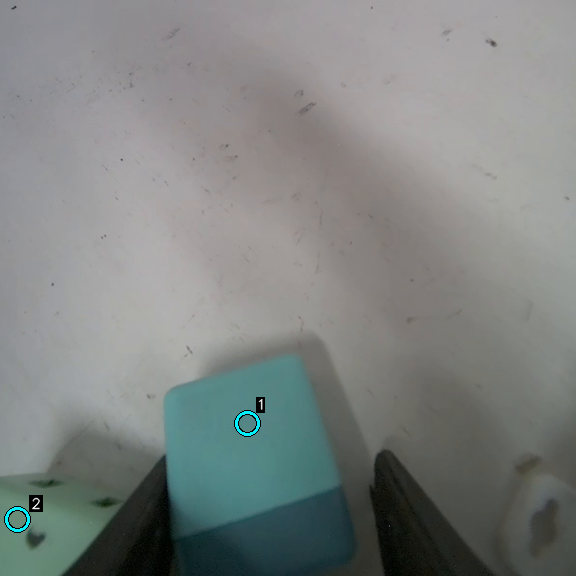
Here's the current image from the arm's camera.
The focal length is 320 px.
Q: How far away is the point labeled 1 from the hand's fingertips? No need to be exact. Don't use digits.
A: One inch
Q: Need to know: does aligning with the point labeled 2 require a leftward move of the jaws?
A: Yes
